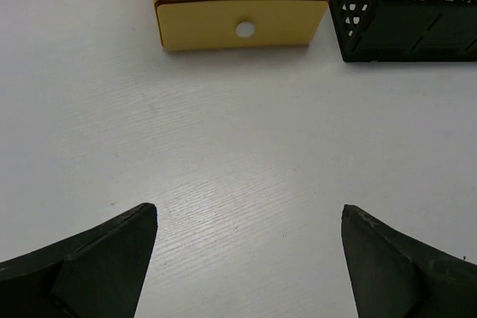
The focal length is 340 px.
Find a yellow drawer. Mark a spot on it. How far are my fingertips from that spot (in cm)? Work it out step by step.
Where the fingertips would meet: at (247, 212), depth ≈ 14.9 cm
Yellow drawer: at (198, 25), depth ≈ 36.1 cm
Ahead = object depth - fingertip depth = 36.1 - 14.9 = 21.2 cm
Right of the fingertips ≈ -6.0 cm
Down from the fingertips ≈ -17.8 cm
Distance = sqrt(ahead^2 + right^2 + down^2) = sqrt(21.2^2 + (-6.0)^2 + (-17.8)^2) = 28.3 cm
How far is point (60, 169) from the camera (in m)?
0.333
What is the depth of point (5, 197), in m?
0.316
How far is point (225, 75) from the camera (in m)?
0.399
